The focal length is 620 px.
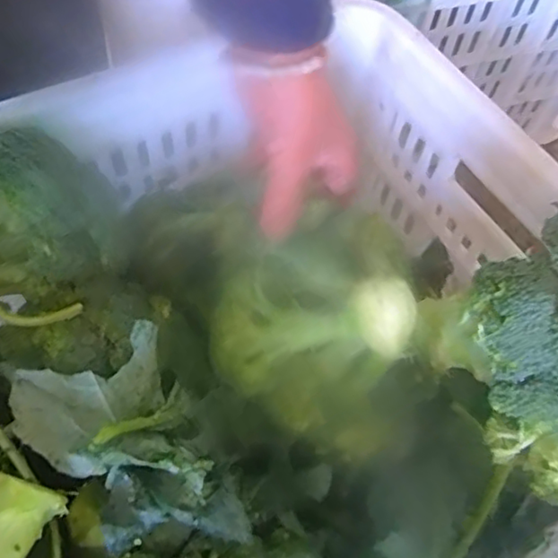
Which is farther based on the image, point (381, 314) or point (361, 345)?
point (361, 345)

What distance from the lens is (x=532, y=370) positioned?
260mm

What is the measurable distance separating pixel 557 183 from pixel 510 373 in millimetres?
140

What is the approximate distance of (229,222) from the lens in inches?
16.31

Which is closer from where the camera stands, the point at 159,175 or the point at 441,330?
the point at 441,330

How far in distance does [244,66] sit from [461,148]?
0.161m

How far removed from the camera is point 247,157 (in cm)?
47.8

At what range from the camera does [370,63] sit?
1.478 feet

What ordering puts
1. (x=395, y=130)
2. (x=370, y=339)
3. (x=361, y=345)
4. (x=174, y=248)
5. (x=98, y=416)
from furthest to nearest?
(x=395, y=130), (x=174, y=248), (x=361, y=345), (x=370, y=339), (x=98, y=416)

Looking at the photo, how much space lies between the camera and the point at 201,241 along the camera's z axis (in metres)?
0.413

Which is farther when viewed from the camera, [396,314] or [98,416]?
[396,314]

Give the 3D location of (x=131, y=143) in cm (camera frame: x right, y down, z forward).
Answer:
(-9.8, -8.9, 40.2)

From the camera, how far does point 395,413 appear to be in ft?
1.391

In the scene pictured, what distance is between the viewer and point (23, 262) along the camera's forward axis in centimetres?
35.3

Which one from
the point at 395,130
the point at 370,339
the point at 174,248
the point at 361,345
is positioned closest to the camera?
the point at 370,339

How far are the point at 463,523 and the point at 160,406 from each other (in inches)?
7.81

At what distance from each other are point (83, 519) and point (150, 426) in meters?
0.053

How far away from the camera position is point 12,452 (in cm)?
31.5

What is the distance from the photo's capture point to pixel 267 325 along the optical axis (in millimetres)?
348

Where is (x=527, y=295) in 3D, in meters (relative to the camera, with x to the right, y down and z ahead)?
(0.103, 0.006, 0.259)

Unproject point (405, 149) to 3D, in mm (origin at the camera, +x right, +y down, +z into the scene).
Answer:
(96, -99, 461)

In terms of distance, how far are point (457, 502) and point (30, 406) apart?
25.2 centimetres

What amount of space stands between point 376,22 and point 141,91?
175mm
